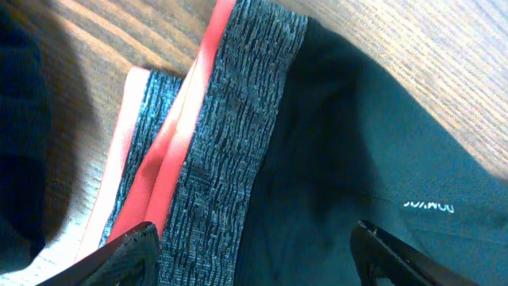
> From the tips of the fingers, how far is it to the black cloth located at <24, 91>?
Roughly 105 mm.
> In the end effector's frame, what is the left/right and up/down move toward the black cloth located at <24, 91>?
Left by 90 mm and up by 46 mm.
